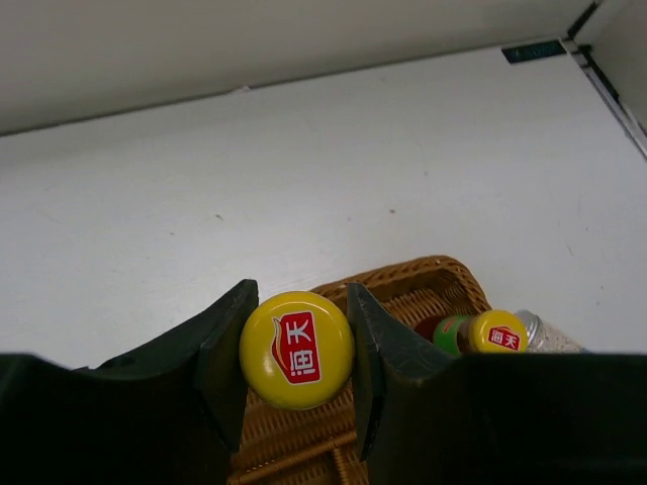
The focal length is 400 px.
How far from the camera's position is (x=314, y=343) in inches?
4.28

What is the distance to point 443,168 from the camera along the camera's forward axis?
0.514 metres

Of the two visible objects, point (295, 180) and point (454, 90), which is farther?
point (454, 90)

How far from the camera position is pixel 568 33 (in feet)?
2.136

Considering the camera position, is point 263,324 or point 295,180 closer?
point 263,324

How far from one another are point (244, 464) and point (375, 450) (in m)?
0.340

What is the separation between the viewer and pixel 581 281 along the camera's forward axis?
1.560ft

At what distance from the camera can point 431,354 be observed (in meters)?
0.081

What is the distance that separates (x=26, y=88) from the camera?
1.431 ft

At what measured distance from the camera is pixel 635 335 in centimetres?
45.7

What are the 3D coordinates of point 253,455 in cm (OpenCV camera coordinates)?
(-5.8, 19.5, 36.7)

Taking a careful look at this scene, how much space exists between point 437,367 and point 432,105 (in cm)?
54.3

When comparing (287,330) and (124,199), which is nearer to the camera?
(287,330)

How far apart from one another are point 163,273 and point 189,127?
0.190m

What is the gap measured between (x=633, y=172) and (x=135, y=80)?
666 millimetres

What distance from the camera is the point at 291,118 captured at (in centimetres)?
51.6

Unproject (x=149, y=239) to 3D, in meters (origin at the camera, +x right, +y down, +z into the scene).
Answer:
(-0.185, -0.007, 0.438)
